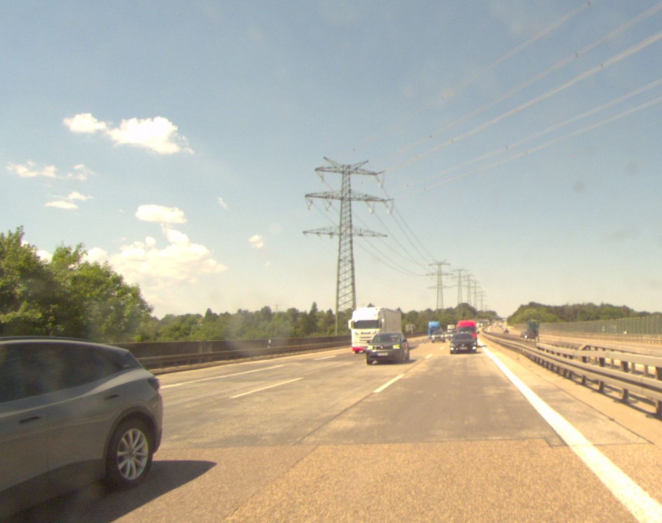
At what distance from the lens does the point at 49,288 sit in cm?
2704

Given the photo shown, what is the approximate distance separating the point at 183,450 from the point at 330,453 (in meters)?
2.43

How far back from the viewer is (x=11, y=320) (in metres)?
25.0

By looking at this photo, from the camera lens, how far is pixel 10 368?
5.21m

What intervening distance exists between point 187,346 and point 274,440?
24977 millimetres

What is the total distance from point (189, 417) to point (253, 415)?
1317 mm

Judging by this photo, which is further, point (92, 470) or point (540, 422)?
point (540, 422)

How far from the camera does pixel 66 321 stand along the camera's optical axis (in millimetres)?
27450

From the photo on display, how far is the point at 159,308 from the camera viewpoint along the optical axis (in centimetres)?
3702

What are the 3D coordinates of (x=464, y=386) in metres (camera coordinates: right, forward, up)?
(4.01, 15.05, -3.64)

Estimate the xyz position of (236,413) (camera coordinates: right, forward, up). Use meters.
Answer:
(-1.94, 12.48, -3.42)

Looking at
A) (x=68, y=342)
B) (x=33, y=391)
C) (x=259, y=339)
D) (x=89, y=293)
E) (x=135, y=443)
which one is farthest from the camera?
(x=259, y=339)

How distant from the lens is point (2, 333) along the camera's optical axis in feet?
87.2

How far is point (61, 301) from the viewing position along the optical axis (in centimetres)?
2753

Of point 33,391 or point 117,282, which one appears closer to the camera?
point 33,391

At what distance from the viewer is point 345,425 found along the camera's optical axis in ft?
32.0

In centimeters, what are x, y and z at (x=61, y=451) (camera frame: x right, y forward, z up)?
(-221, 515, -167)

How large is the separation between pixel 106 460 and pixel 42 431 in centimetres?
91

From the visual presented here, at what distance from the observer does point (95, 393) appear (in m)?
5.90

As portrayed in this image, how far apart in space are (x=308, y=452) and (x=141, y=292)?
2991cm

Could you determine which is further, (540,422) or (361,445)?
(540,422)

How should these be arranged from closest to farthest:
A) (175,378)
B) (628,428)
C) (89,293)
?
(628,428), (175,378), (89,293)

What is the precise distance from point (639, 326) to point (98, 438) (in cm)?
7932
